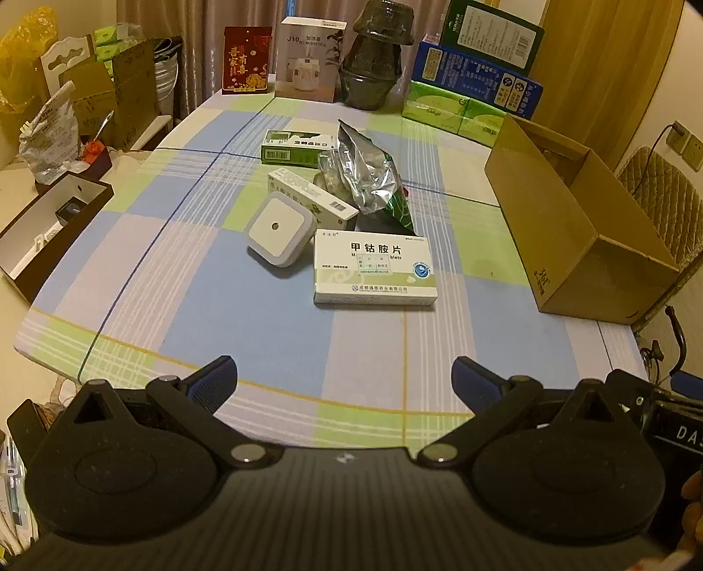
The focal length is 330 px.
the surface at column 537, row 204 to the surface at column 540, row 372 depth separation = 0.076 m.
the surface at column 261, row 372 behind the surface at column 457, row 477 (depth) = 0.212 m.
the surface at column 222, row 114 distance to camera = 0.562 m.
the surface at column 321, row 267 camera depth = 0.308 m.
